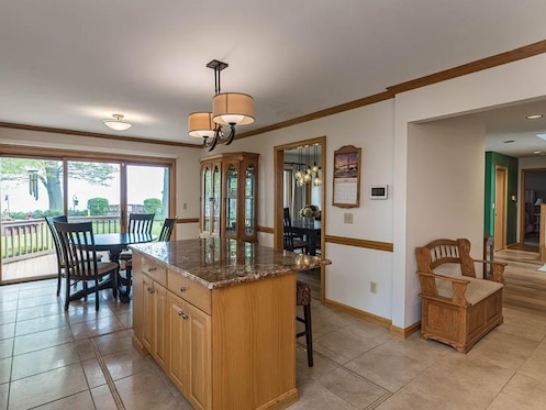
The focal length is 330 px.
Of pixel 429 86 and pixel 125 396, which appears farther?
pixel 429 86

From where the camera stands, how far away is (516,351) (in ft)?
9.22

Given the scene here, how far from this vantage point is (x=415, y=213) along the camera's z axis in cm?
319

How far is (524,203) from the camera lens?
8.43 meters

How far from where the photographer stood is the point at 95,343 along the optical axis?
2927 millimetres

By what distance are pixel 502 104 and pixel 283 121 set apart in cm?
260

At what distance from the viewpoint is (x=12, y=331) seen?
10.4 ft

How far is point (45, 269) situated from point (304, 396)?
497 centimetres

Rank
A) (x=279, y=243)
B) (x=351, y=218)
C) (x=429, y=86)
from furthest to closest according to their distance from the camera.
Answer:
(x=279, y=243) → (x=351, y=218) → (x=429, y=86)

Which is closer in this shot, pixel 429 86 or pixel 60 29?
pixel 60 29

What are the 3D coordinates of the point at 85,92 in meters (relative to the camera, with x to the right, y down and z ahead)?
(-1.89, -1.13, 3.26)

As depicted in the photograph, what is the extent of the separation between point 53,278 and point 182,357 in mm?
4341

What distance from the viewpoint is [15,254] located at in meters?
5.18

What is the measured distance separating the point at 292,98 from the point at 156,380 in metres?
2.84

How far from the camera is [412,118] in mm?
3001

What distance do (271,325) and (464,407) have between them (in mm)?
1337

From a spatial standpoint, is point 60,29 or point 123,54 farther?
point 123,54

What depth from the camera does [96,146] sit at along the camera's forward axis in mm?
5323

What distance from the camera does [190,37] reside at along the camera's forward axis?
2.13 m

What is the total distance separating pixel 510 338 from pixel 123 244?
4.17m

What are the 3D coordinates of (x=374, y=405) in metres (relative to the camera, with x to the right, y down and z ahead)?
(0.65, 1.28, 2.09)

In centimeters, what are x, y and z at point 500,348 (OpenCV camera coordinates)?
(198, 125, 286)

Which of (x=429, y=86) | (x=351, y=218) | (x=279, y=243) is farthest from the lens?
(x=279, y=243)
